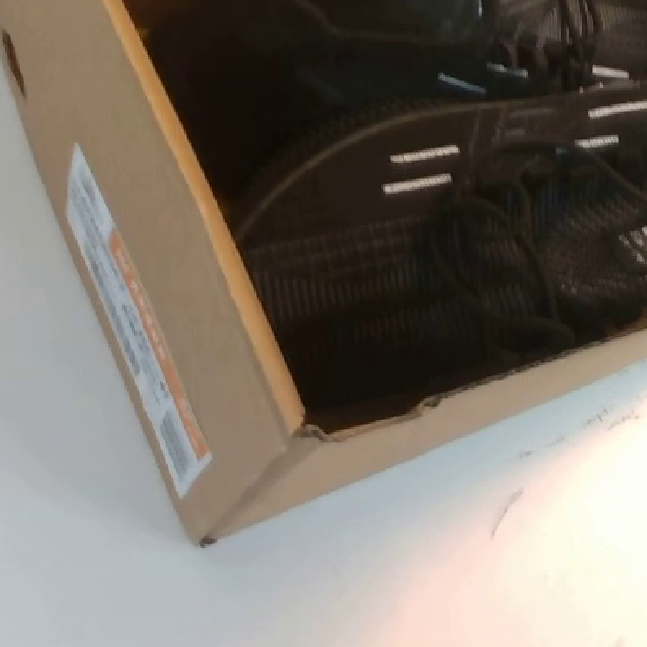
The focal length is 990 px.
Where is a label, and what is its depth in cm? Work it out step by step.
Location: (136, 321)
Edges: (70, 167), (195, 478)
Size in the image = √((195 - 70)² + (478 - 167)²) = 335 px
True size ≈ 10.8 cm
Depth = focal length · true size / size in the image = 990 · 10.8 / 335 = 31.9 cm
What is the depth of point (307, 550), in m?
0.355
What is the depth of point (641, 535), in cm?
41.2
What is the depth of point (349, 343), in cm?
32.1
